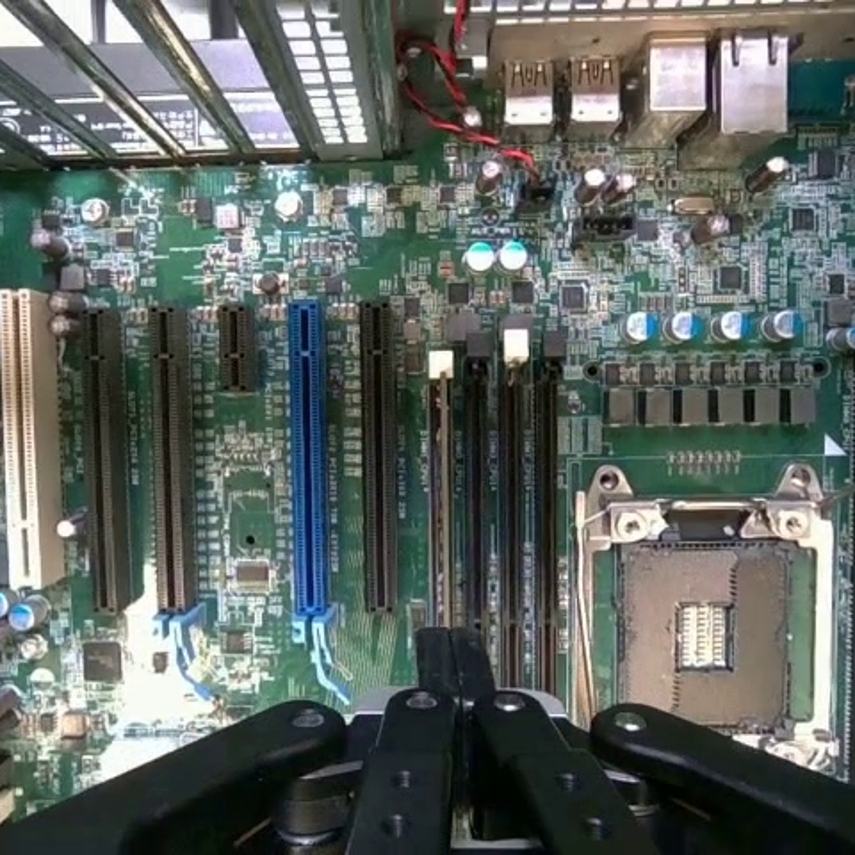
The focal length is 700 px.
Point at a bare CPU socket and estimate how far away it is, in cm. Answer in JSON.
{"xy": [709, 622], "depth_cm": 20.6}
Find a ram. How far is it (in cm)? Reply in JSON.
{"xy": [442, 481], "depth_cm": 20.7}
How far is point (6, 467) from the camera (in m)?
0.199
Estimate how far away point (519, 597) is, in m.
0.208
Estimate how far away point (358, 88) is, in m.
0.159
